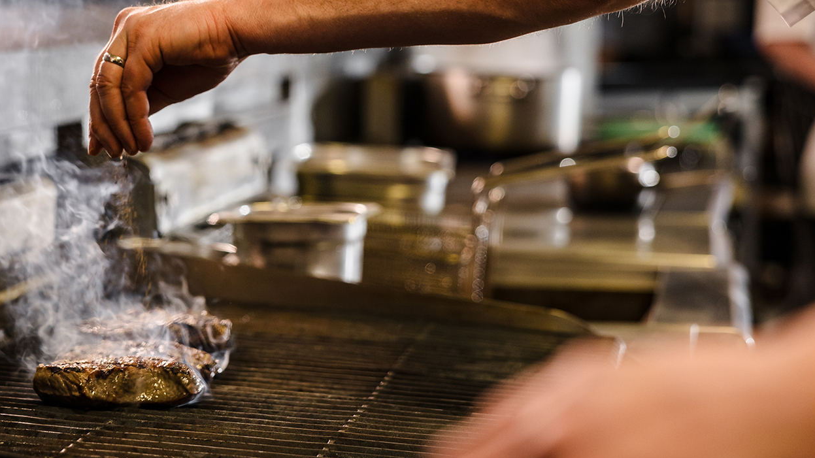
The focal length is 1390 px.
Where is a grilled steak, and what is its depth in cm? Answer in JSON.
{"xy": [122, 379], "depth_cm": 99.8}
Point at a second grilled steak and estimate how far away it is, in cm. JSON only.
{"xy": [164, 328], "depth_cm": 110.8}
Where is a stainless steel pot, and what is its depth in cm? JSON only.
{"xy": [503, 111], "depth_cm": 237.5}
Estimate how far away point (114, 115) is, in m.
1.071
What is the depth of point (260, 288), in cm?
126.8
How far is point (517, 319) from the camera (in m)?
1.192
